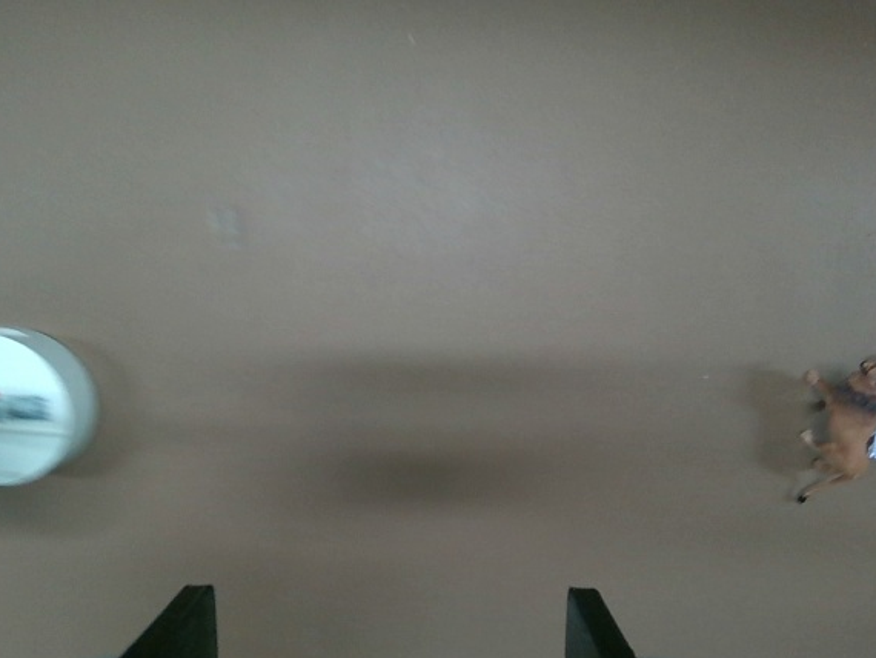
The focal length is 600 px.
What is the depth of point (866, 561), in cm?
50.8
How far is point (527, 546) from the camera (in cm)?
50.4
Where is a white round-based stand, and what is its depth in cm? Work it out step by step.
Pixel: (14, 395)
Opposite edges: (16, 328), (16, 483)
Size in the image = 483 - 328 = 155 px
Actual size ≈ 11.9 cm
Depth = focal length × actual size / size in the image = 600 × 11.9 / 155 = 46.1 cm
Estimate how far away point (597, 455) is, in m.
0.49
